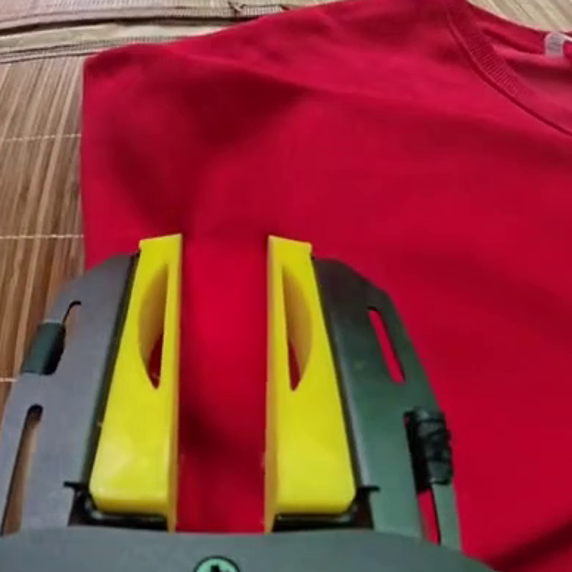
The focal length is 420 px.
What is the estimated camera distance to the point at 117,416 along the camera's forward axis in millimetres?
72

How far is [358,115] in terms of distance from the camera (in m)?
0.198

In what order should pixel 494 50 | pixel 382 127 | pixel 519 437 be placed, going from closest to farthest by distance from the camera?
1. pixel 519 437
2. pixel 382 127
3. pixel 494 50

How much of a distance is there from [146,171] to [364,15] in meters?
0.177

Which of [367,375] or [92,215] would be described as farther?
[92,215]

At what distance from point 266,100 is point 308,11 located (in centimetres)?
8.4

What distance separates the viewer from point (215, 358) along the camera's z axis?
15.0cm

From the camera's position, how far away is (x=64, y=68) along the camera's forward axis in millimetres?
207

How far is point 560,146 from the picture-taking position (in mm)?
220

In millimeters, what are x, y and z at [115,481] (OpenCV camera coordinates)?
(-27, 34, 62)

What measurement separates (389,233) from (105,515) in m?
0.160

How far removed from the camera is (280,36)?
8.49 inches

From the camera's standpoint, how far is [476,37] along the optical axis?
24.1cm

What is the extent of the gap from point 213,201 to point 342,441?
0.130m

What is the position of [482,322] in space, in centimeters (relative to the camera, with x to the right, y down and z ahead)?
(8.8, 1.7, 17.7)

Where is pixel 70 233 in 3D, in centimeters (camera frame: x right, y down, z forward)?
(-9.7, -2.3, 17.0)

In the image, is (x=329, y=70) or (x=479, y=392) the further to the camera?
(x=329, y=70)

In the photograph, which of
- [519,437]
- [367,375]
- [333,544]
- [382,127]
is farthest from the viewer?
[382,127]

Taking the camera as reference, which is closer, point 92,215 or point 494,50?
point 92,215

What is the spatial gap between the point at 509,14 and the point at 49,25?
39.2 cm

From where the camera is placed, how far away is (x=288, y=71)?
8.15 inches

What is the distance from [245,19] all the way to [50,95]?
139 millimetres

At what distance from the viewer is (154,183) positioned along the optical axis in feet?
0.570
